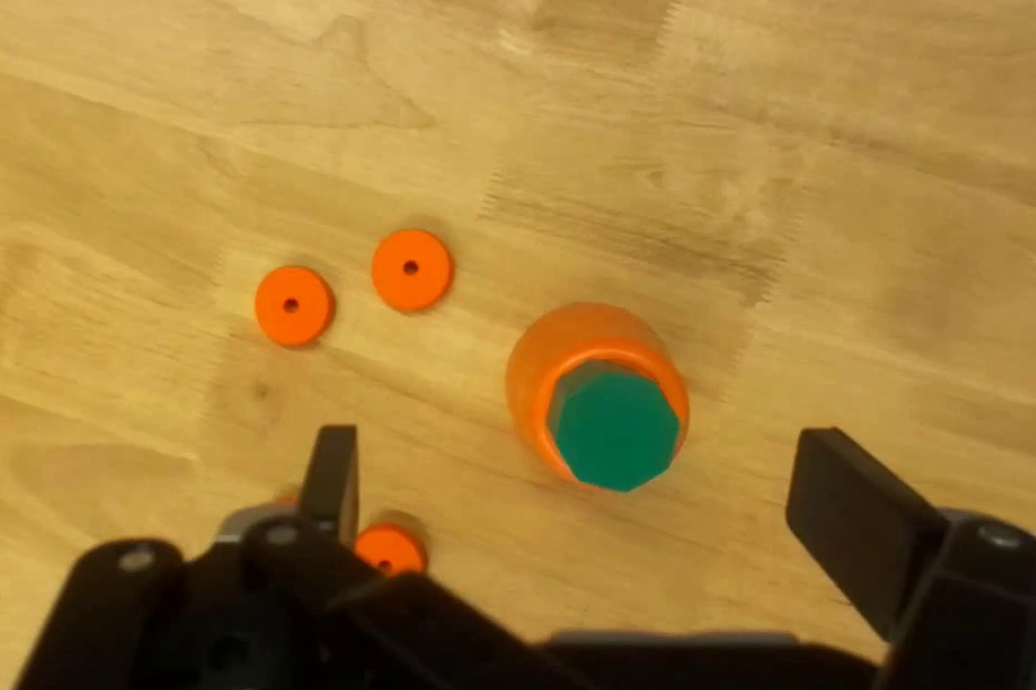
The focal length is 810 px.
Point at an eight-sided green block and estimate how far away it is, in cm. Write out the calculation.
Pixel: (612, 420)
Endpoints: (579, 367), (645, 482)
Apparent span = √((645 - 579)² + (482 - 367)²) = 133 px
Actual span ≈ 4.6 cm
Distance from the camera = focal length × actual span / apparent span = 810 × 4.6 / 133 = 28.0 cm
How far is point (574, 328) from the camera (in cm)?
32.7
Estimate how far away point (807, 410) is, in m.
0.367
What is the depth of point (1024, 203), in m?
0.348
